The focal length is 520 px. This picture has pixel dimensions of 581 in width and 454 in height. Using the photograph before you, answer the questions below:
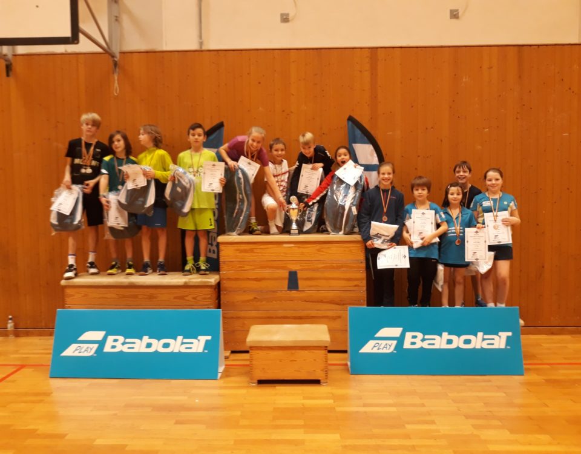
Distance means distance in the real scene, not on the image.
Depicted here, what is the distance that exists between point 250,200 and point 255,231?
11.2 inches

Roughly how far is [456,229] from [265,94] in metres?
2.15

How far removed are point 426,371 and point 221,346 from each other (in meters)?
1.49

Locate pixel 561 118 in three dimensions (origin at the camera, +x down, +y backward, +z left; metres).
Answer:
(-1.02, -4.92, -2.55)

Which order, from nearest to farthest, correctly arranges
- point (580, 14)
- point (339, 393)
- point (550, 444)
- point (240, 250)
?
point (550, 444)
point (339, 393)
point (240, 250)
point (580, 14)

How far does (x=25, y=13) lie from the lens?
410cm

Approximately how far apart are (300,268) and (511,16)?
12.5ft

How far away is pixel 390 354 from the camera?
3789 millimetres

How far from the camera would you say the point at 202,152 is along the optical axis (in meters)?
4.53

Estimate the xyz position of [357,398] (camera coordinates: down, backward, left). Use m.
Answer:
(1.09, -3.32, -0.42)

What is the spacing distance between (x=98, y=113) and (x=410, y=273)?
3.23 metres

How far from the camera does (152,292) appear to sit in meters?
4.32

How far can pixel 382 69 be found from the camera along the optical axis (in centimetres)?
491

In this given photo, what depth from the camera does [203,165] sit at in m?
4.42

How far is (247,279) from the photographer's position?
4.36 meters

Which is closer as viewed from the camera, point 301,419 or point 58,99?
point 301,419

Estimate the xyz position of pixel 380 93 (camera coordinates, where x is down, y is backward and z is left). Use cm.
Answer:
(-126, -493, -85)

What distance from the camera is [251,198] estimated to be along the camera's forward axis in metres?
4.57

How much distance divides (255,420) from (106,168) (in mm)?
2610

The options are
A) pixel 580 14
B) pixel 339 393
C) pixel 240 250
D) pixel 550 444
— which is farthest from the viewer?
pixel 580 14

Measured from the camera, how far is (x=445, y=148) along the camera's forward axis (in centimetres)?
495

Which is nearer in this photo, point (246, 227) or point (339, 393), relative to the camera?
point (339, 393)

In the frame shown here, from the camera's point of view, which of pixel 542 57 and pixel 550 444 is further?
pixel 542 57
